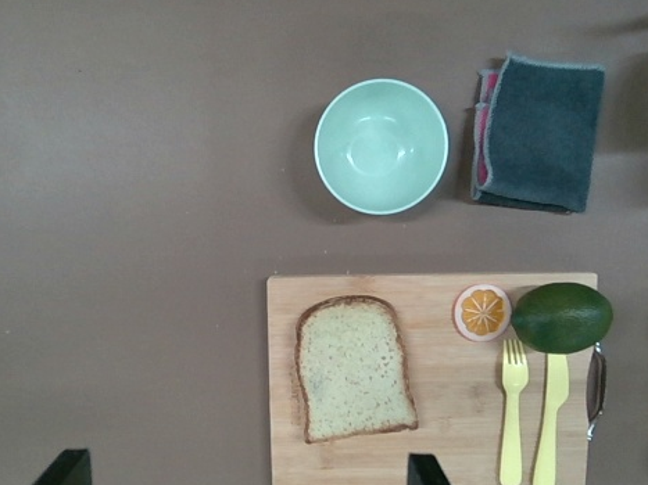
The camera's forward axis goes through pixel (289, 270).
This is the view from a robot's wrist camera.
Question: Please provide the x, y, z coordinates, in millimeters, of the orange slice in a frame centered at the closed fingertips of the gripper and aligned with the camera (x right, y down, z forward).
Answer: [202, -20, 368]

